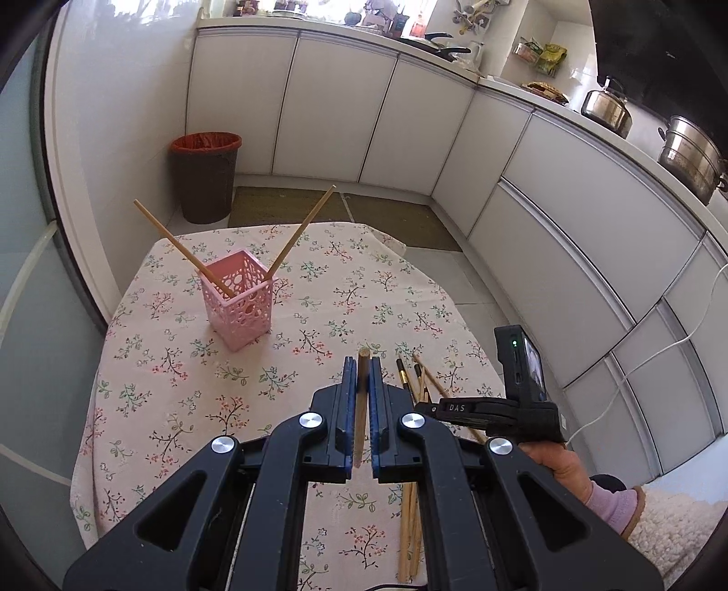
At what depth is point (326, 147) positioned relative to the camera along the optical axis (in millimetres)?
1075

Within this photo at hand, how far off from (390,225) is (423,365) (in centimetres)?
90.4

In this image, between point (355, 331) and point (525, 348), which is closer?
point (525, 348)

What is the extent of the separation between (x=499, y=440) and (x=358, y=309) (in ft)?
1.30

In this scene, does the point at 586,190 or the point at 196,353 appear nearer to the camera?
the point at 196,353

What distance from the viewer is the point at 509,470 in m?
0.05

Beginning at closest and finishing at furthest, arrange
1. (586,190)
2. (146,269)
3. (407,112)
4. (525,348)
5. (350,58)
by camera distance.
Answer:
(525,348)
(146,269)
(586,190)
(350,58)
(407,112)

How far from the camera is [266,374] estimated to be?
338 millimetres

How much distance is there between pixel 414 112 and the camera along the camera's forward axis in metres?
1.02

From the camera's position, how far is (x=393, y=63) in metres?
0.83

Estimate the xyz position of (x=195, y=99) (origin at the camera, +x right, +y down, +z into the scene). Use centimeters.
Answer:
(-65.4, -76.8, 73.8)

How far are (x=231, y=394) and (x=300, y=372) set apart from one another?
0.317 ft

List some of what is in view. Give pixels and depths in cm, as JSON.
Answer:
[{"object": "pink holder", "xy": [239, 298], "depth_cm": 28.6}, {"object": "floral tablecloth", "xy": [182, 400], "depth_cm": 27.5}]

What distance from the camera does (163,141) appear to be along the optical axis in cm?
64.3

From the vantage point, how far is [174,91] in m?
0.59

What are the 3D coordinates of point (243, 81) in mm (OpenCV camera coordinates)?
(-455, -816, 753)

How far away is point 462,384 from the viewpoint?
1.339 feet

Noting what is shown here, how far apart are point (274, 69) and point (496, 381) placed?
1.19 m
